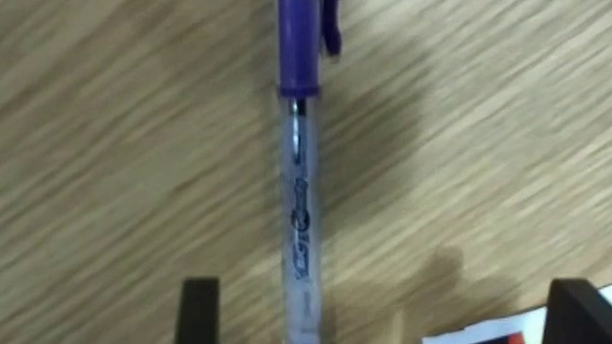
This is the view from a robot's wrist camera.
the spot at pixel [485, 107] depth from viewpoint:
20.5 cm
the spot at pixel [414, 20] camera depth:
19.5 cm
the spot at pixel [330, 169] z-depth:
20.2 cm
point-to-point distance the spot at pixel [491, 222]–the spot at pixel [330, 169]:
4.6 cm
